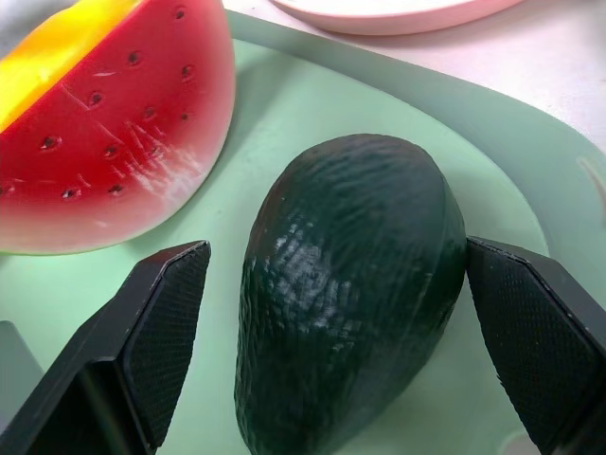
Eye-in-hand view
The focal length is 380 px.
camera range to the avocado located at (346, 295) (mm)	76
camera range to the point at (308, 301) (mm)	78
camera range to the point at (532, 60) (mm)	137
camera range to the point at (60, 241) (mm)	126
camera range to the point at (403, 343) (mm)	80
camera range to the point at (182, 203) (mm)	159
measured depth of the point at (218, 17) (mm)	135
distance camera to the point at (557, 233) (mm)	110
